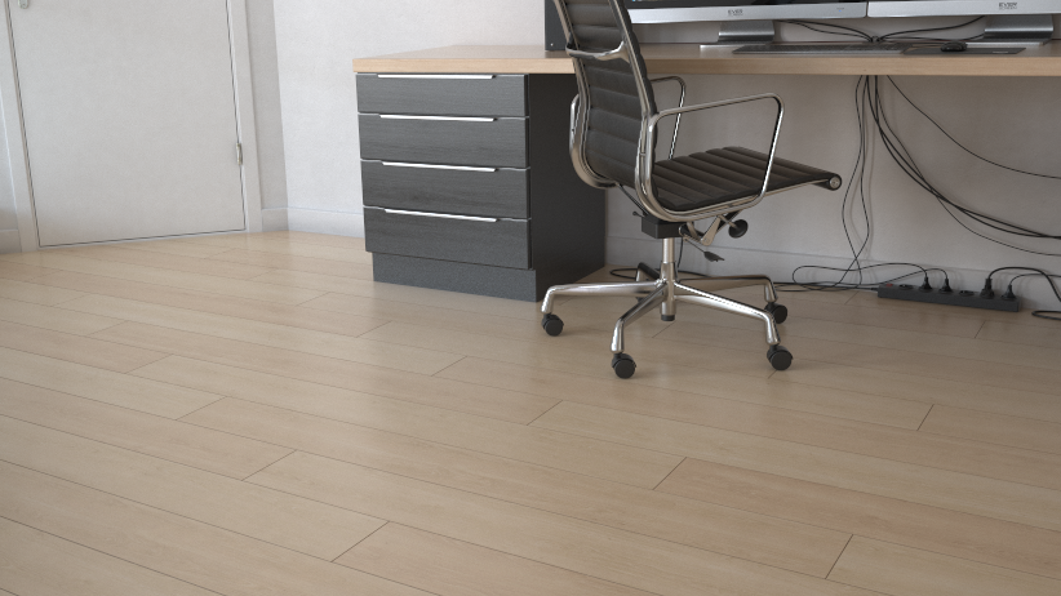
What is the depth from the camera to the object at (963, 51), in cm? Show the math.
Edges: (904, 51), (1024, 51)
True size across the line of sight ≈ 29.7 cm
Apparent size = 1024 - 904 = 120 px
Focal length ≈ 1140 px
Depth = focal length × true size / apparent size = 1140 × 29.7 / 120 = 282.1 cm
